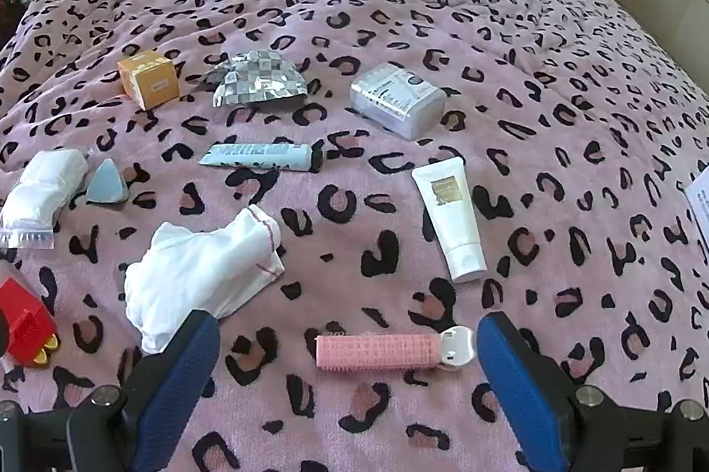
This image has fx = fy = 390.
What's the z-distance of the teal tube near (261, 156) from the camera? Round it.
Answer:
The z-distance from the camera to the teal tube near (261, 156) is 35cm.
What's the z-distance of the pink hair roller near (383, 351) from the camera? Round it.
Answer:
The z-distance from the camera to the pink hair roller near (383, 351) is 25cm.
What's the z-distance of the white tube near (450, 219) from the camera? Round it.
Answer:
The z-distance from the camera to the white tube near (450, 219) is 31cm.
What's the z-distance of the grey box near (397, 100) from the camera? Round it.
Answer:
The z-distance from the camera to the grey box near (397, 100) is 37cm.
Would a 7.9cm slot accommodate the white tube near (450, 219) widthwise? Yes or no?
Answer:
Yes.
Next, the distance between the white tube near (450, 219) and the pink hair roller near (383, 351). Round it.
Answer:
Straight-line distance, the white tube near (450, 219) to the pink hair roller near (383, 351): 12cm.
